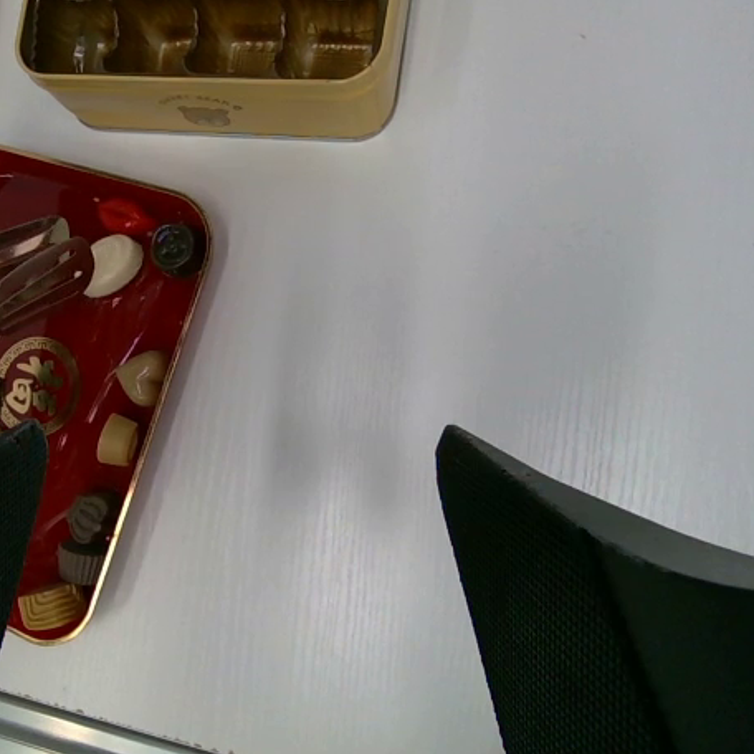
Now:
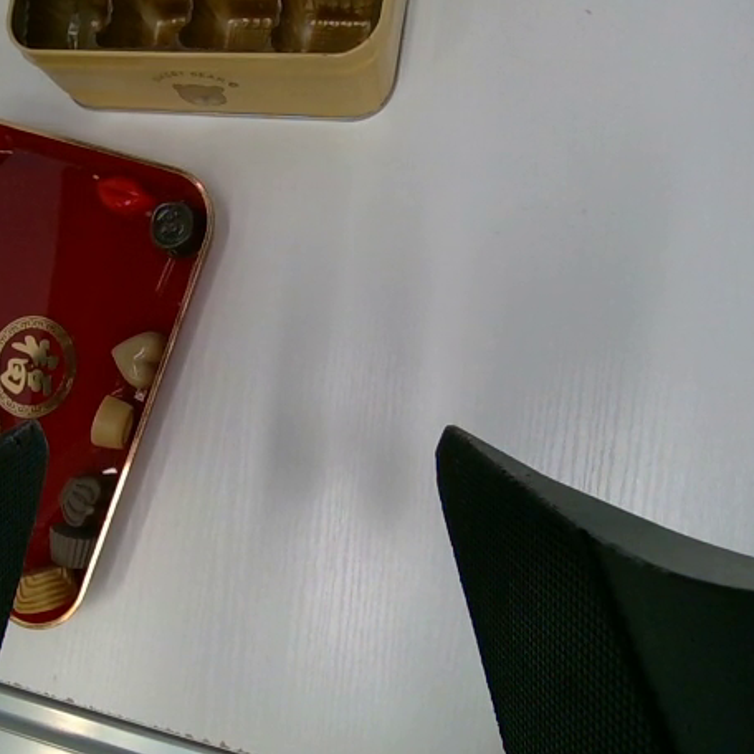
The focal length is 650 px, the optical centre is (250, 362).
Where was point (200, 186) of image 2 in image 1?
[199, 208]
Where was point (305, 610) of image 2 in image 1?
[311, 622]
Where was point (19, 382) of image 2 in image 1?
[24, 402]
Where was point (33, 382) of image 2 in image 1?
[38, 402]
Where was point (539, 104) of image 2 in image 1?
[534, 126]
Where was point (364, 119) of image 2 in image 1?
[365, 140]
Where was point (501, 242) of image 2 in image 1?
[499, 260]
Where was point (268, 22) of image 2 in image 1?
[271, 45]
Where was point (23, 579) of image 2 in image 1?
[33, 595]
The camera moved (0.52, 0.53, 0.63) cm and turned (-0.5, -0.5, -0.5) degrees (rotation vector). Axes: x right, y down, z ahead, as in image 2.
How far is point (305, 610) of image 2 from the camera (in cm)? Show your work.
Match in image 1: (311, 622)
Lens distortion: small
Corrected for the turn = (311, 622) rotated by (0.5, 0.5, 0.5) degrees = (314, 616)
Parallax in x = 314 − 305 = 9 px, too small to triangulate
Estimated depth ≈ 30.6 cm
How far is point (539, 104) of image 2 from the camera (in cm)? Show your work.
Match in image 1: (534, 126)
Lens distortion: small
Corrected for the turn = (534, 126) rotated by (0.5, 0.5, 0.5) degrees = (544, 121)
Parallax in y = 121 − 104 = 17 px
Pixels from centre = 121 − 362 = -241 px
Depth = (focal length × move down − pixels from centre × move ahead) ÷ parallax = (650 × 0.53 − (-241) × 0.63) ÷ 17 = (344.5 − (-151.83)) ÷ 17 = 496.33 ÷ 17 = 29.2 cm
